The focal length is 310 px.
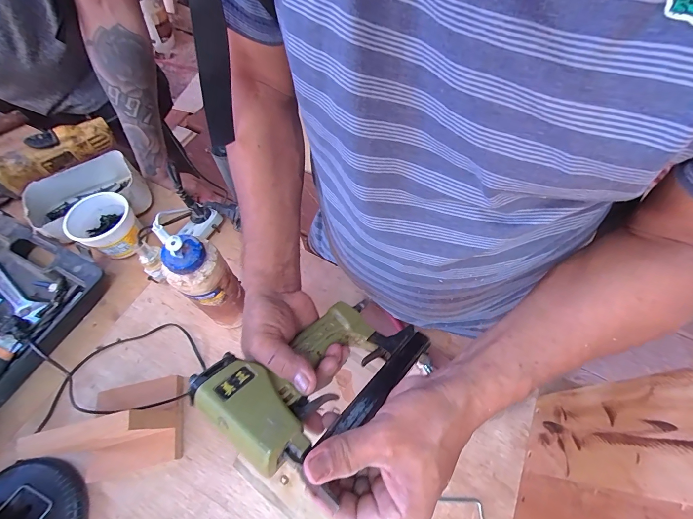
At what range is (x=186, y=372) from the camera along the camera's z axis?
18.43 inches

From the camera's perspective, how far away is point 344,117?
19.6 cm

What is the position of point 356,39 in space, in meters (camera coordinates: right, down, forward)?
(0.005, -0.115, 0.163)

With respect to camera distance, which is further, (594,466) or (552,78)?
(594,466)

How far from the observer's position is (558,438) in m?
0.369

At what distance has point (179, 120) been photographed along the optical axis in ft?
5.712

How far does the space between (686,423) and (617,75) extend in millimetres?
276

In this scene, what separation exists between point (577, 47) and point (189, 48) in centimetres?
261.2

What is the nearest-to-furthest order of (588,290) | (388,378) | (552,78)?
1. (552,78)
2. (588,290)
3. (388,378)

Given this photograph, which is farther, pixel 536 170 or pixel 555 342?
pixel 555 342

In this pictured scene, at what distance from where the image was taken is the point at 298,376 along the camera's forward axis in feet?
0.849

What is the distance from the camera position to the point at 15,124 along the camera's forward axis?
29.56 inches

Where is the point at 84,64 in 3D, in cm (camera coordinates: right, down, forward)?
(-46.9, -34.9, 56.1)

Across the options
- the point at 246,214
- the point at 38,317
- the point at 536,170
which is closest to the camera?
the point at 536,170

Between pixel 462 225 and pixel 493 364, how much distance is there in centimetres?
10.8

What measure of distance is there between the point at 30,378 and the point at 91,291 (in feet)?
0.460

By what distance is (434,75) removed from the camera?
166 millimetres

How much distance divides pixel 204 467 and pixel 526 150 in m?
0.488

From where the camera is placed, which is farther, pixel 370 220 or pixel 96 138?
pixel 96 138

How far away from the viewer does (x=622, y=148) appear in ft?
0.467

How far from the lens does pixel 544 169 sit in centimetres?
16.4

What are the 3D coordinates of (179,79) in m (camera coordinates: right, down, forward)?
(-0.995, -1.074, 1.871)

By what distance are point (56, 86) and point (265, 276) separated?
1.997 feet
